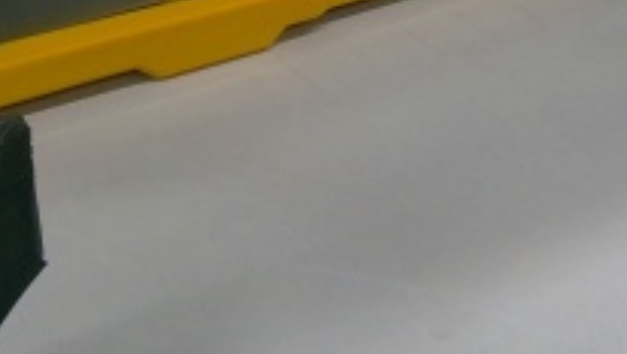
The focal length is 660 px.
The camera is separated from the spot at pixel (295, 19) by 27.0 centimetres.
The camera is separated from the spot at pixel (71, 119) by 23.2 centimetres.
As for the spot at pixel (34, 68) and the spot at pixel (610, 52), the farther away is the spot at pixel (610, 52).
From the viewpoint of this photo, the spot at pixel (440, 34) is 28.6 centimetres away.
With the spot at pixel (189, 225) set to zero depth, the spot at pixel (552, 146) sits at 3.3 centimetres.
The straight-line distance between the spot at pixel (189, 225) and the spot at pixel (552, 146) is 12.5 centimetres.
